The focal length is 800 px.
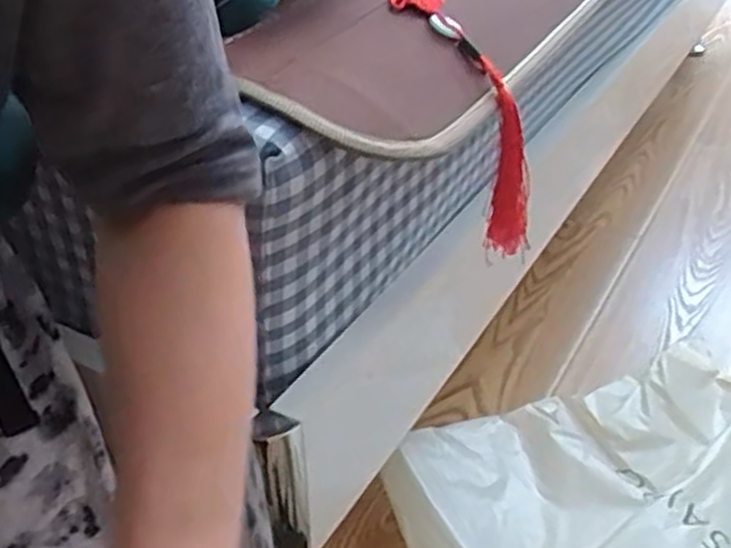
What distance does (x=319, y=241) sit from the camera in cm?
49.6

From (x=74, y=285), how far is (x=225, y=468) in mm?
261

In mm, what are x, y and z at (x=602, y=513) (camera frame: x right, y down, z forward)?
(221, 223, 765)

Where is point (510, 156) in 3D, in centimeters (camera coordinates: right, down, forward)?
(9.9, -8.1, 54.8)

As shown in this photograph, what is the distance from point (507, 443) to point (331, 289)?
0.382 metres

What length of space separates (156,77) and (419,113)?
0.679 feet

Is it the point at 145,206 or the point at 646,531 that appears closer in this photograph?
the point at 145,206

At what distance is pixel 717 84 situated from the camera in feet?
6.131

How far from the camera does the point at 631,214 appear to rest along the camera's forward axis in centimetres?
130.3

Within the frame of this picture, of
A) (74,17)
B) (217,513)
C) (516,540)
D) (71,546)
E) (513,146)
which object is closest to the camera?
(74,17)

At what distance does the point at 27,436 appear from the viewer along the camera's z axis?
0.487m

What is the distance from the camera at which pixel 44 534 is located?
472 millimetres

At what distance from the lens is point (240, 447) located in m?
0.350

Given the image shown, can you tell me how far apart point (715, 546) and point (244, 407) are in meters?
0.557

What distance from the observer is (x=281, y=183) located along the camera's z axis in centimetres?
43.8

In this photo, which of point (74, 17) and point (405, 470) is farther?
point (405, 470)

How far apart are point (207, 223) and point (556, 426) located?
596 mm

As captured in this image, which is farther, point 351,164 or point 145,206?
point 351,164

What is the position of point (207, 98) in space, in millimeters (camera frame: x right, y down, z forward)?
(-69, -77, 341)

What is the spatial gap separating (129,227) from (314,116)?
0.447 ft

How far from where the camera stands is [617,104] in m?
1.614

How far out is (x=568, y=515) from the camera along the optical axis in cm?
76.2

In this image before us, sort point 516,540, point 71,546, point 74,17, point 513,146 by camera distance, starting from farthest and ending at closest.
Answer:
1. point 516,540
2. point 513,146
3. point 71,546
4. point 74,17
